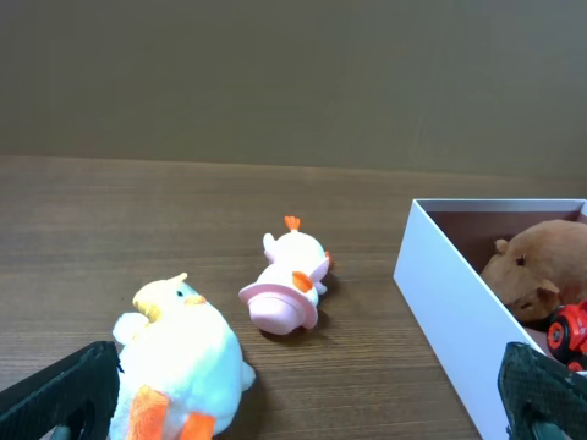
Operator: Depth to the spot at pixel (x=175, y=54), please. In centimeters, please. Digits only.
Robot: 53.8
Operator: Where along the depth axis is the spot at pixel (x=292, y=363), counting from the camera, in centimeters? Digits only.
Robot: 30.2
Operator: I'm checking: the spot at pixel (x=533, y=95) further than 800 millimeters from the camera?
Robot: no
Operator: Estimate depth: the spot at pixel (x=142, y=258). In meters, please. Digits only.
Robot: 0.401
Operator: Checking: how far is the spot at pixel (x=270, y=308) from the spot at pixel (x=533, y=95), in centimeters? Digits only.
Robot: 55.4
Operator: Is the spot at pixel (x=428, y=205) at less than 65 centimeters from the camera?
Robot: yes
